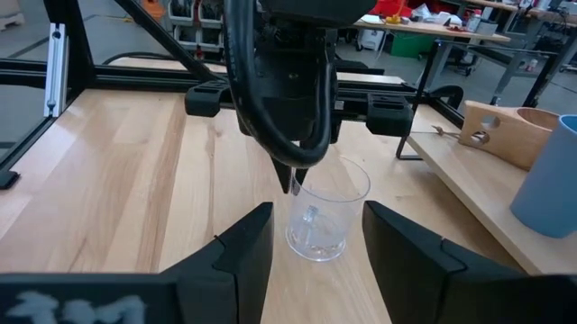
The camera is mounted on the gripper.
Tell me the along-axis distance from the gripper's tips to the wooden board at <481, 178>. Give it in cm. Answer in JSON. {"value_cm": 24.2}
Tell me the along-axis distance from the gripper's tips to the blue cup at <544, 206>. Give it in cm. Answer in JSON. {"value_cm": 15.7}
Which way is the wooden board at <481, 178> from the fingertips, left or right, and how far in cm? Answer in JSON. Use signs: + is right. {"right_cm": 23.4}
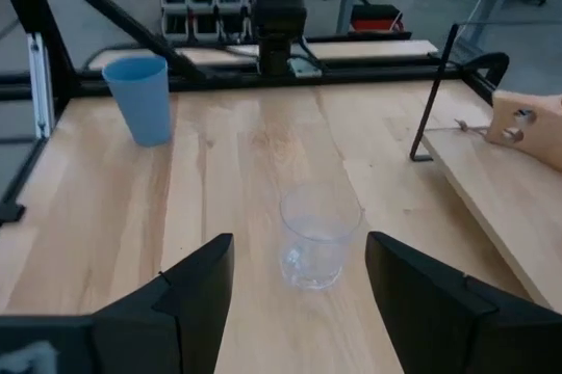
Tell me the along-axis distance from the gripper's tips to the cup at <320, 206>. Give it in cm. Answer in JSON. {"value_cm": 21.1}
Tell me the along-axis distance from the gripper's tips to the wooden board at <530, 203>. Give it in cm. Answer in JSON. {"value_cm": 23.0}
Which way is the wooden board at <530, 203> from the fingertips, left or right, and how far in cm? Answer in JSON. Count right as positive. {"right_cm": 26.9}
